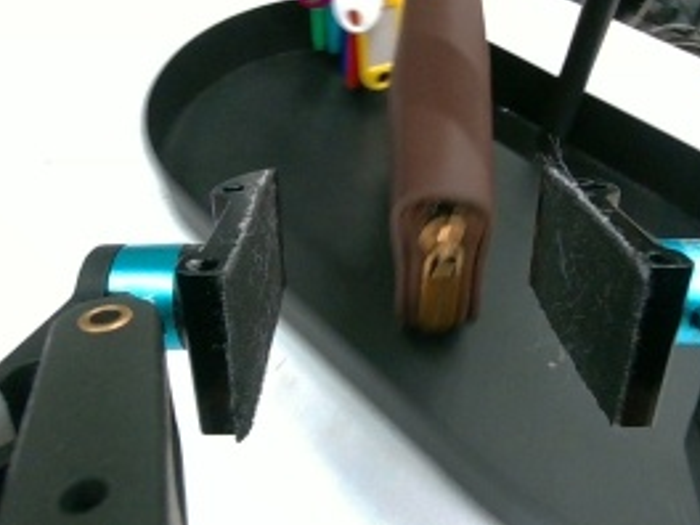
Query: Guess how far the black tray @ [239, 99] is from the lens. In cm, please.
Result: around 28 centimeters
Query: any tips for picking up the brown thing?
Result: Close the jaws gently on its two flat sides so you don't crush it.
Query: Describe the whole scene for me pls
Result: A black tray with a raised rim and rounded end sits on a white surface. A brown case with a gold-colored zipper stands upright in it, with a cluster of colorful items toward the back. Two black gripper jaws with teal fittings reach in from the left and right.
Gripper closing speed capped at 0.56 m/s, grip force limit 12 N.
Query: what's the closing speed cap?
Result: 0.56 m/s
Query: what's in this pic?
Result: A robot gripper's two padded jaws are open around a brown zippered case standing in a black tray, with some colorful items behind it.
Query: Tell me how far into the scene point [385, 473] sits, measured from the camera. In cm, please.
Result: around 18 centimeters
